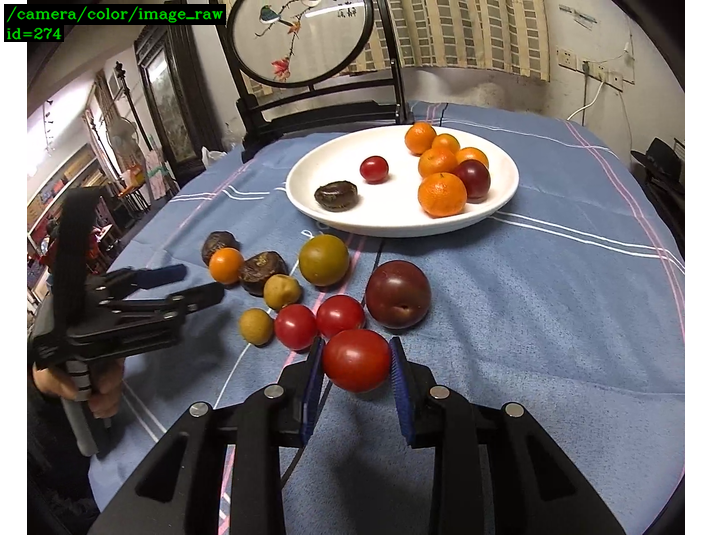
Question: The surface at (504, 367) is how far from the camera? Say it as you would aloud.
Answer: Thirteen centimetres

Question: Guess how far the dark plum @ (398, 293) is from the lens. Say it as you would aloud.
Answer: Fourteen centimetres

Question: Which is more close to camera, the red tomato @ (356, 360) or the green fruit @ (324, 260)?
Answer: The red tomato

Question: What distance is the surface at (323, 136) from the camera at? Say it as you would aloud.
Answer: Forty-five centimetres

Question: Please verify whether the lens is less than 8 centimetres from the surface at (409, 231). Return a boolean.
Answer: False

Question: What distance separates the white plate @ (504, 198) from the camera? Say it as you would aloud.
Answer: Seventeen centimetres

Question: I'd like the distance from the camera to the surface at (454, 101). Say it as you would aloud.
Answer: Eighty-one centimetres

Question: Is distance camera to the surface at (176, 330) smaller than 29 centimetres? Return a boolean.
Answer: True

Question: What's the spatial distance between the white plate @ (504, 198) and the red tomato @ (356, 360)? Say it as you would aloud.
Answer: Seventeen centimetres

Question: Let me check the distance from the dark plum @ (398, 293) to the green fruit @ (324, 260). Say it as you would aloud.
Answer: Six centimetres

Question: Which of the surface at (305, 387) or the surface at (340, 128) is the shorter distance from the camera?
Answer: The surface at (305, 387)

